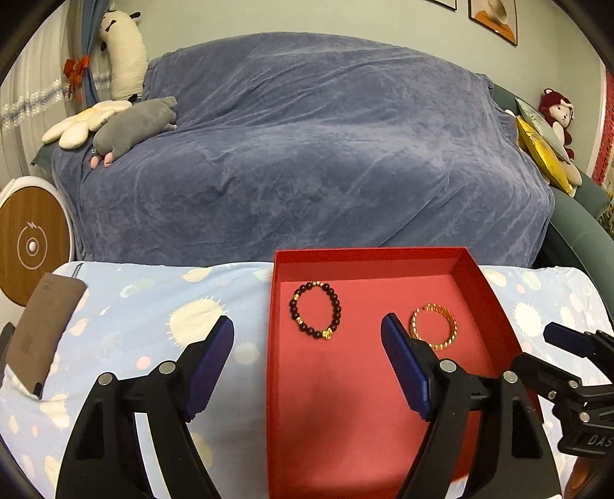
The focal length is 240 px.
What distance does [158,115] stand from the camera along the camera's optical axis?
2.437 ft

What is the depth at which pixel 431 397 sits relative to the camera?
6.1 cm

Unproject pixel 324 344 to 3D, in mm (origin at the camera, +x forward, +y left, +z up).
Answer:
(222, -16, -84)

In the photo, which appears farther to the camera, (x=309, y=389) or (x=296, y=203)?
(x=296, y=203)

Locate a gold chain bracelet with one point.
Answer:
[434,325]

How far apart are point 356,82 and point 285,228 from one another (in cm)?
73.1

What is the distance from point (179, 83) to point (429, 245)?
4.599 ft

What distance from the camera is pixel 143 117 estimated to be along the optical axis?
26.71 inches

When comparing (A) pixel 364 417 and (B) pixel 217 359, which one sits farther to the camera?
(A) pixel 364 417

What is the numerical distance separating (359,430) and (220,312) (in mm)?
182

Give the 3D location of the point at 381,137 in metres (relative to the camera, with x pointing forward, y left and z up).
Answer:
(0.718, -0.252, 0.413)

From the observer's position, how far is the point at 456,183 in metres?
0.635

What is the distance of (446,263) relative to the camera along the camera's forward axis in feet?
0.891

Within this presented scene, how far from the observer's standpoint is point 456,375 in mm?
64

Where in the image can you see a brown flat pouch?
[42, 334]

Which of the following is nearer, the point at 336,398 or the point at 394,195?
the point at 336,398

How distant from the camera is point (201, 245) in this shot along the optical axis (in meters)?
0.741

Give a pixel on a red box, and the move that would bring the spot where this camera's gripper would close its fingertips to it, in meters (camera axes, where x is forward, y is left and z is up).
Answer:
(479, 276), offset (0.099, -0.203, 0.013)

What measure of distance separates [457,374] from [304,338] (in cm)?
17.6

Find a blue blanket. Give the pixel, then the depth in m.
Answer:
(307,153), 0.625 m

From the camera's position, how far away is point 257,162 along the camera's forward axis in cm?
61.8
